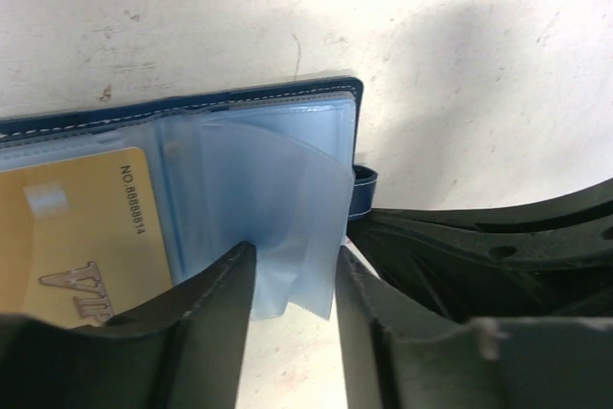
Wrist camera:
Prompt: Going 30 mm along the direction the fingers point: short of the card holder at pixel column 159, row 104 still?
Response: nope

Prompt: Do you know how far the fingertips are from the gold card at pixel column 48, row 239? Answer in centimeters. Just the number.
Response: 8.2

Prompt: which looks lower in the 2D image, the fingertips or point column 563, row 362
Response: point column 563, row 362

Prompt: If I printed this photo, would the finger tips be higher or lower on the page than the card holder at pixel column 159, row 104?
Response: lower

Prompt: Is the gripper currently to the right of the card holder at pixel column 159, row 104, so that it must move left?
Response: yep

